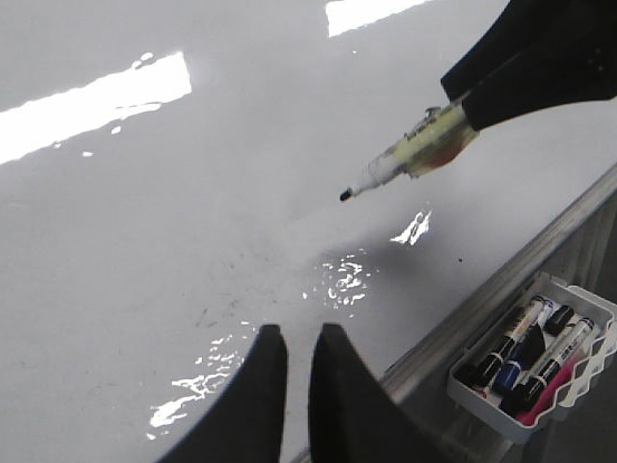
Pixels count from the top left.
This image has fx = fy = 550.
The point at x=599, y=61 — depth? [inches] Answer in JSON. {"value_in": 10.1}
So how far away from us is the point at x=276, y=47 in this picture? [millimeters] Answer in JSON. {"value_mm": 386}
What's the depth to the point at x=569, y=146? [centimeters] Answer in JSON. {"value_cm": 52.5}
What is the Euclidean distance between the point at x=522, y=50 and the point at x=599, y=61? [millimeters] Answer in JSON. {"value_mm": 34}
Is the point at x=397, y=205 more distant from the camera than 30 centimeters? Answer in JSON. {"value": true}
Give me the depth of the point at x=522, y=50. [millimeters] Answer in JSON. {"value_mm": 266}
